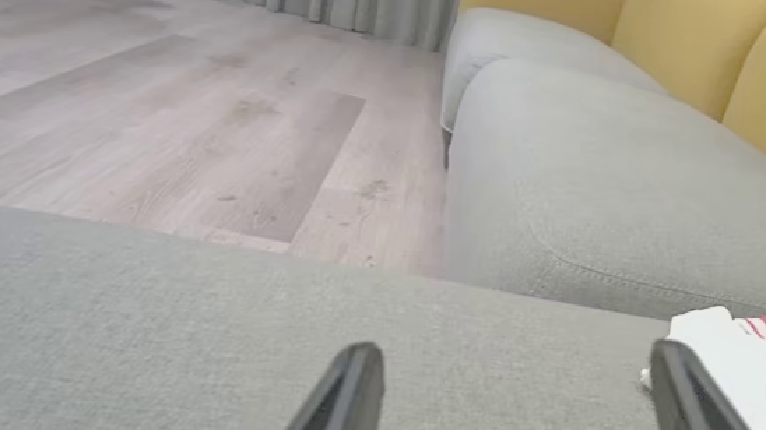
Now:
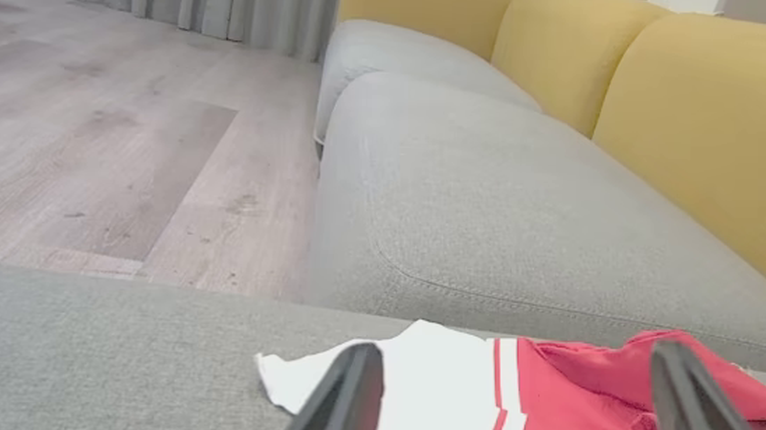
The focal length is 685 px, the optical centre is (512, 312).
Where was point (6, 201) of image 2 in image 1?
[167, 185]
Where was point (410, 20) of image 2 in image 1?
[531, 6]
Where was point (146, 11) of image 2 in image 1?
[279, 5]
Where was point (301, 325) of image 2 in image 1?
[485, 307]
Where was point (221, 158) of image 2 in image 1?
[353, 145]
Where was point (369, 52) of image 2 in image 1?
[496, 39]
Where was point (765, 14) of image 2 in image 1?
out of view
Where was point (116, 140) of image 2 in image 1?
[259, 128]
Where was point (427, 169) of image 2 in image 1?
[570, 155]
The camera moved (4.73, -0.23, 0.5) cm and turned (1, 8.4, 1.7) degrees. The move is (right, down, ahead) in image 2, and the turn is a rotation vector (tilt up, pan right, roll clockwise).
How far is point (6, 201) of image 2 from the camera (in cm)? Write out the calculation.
In image 1: (167, 185)
Lens distortion: too large to triangulate
Estimated depth ≈ 116.9 cm
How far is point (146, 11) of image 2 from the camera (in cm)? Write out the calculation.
In image 1: (279, 5)
Lens distortion: small
Corrected for the turn = (279, 5) rotated by (-1, -8.4, -1.7) degrees = (153, 9)
Parallax in x = 153 − 146 = 7 px, too small to triangulate
Estimated depth ≈ 307.7 cm
